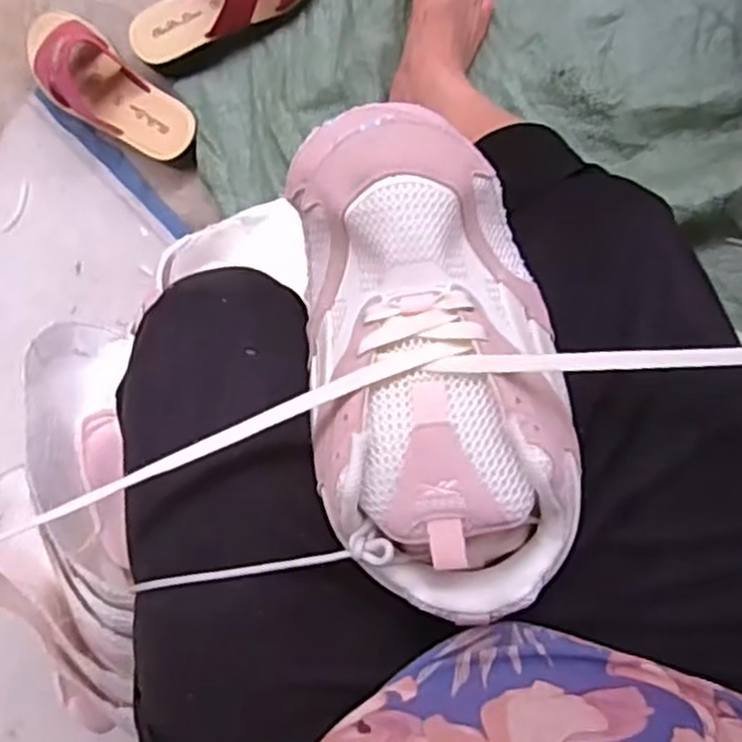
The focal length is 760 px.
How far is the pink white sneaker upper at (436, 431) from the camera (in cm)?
37.1
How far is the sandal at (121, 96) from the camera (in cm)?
79.1
